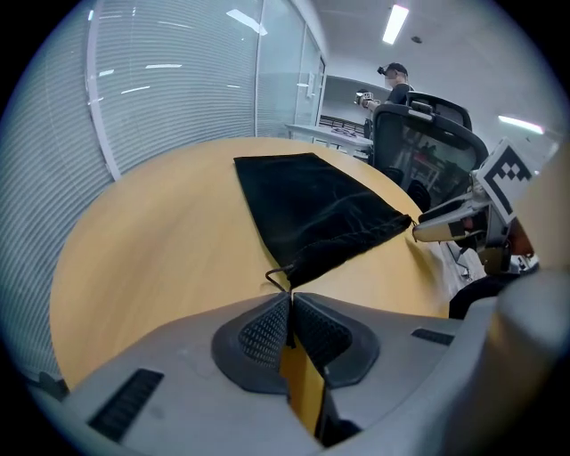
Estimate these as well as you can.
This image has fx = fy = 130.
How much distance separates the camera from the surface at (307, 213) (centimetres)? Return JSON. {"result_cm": 18.6}
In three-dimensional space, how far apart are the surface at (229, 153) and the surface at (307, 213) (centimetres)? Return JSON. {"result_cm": 36.8}
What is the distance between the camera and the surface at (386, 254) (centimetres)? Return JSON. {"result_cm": 15.1}
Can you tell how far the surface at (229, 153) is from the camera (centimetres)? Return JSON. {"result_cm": 38.9}
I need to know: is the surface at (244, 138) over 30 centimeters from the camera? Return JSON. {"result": true}
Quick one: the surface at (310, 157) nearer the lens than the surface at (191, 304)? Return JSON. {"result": false}
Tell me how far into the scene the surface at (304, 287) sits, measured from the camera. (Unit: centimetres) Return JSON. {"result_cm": 11.6}
